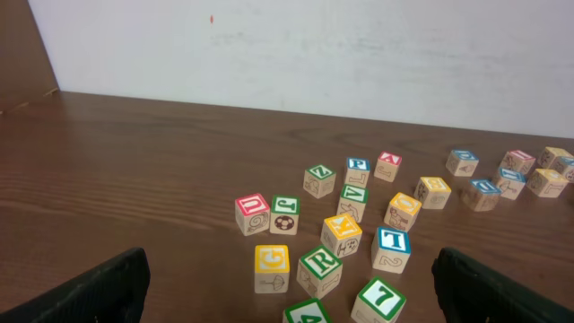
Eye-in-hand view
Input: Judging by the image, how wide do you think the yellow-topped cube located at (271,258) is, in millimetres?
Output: 29 mm
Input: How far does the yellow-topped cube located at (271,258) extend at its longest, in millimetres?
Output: 41 mm
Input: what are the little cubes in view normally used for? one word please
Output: playing
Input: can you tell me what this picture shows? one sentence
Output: a bunch of colorful letter and number blocks scattered on a dark brown wooden surface, with a pale wall behind and dark gripper fingers at the bottom corners.
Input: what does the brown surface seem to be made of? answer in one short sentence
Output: it looks like it's made of wood.
